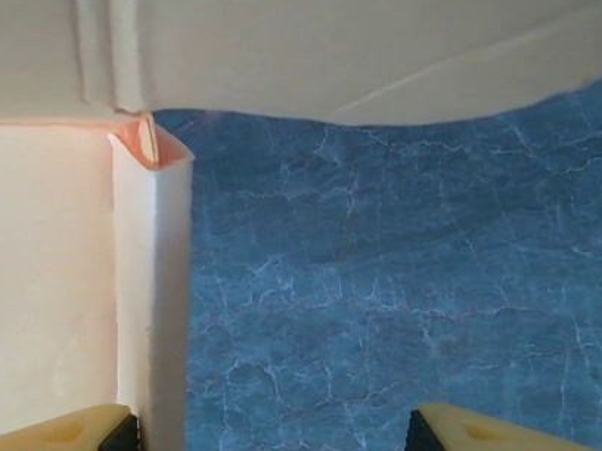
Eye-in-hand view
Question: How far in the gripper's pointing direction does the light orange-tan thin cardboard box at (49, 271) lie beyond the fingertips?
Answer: about 29 mm

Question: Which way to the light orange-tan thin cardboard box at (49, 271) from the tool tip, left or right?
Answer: left

